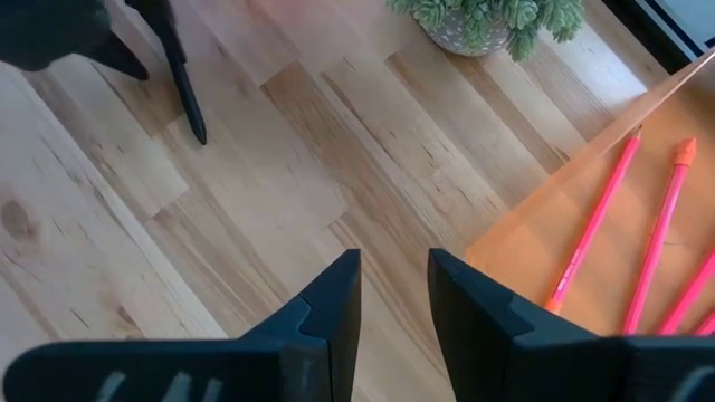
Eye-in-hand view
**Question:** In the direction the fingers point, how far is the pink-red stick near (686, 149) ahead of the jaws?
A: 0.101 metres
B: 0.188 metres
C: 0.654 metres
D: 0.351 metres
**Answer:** B

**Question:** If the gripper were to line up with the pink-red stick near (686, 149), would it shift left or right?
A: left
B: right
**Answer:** B

